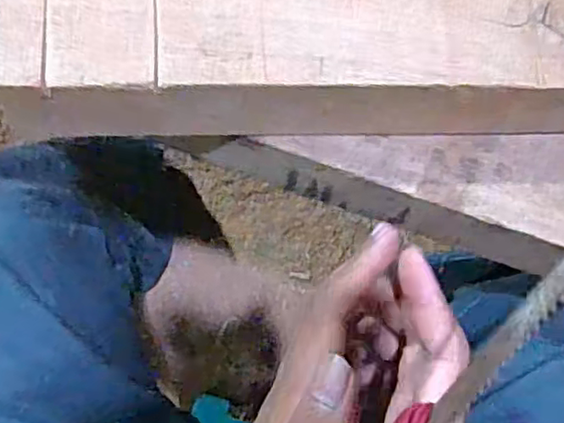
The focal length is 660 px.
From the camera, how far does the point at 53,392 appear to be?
44.9 cm

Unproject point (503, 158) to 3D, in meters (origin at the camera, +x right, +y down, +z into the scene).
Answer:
(0.132, -0.031, 0.385)

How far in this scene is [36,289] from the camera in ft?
1.528

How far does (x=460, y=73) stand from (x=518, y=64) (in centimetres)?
3.0

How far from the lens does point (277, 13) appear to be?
1.116 feet

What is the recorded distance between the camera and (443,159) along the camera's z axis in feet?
1.258

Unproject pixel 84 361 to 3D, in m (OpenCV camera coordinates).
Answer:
(-0.136, 0.106, 0.467)

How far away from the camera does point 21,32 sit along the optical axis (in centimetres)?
33.1

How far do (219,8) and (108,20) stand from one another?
0.053 m

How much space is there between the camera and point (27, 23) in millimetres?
333

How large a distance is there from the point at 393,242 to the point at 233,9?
0.149 meters

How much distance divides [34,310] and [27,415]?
70 millimetres

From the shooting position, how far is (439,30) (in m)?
0.339

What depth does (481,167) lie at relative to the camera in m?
0.383

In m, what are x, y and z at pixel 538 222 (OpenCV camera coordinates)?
(0.150, 0.007, 0.375)

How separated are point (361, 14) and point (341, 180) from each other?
0.094 m

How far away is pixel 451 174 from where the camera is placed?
1.252 feet
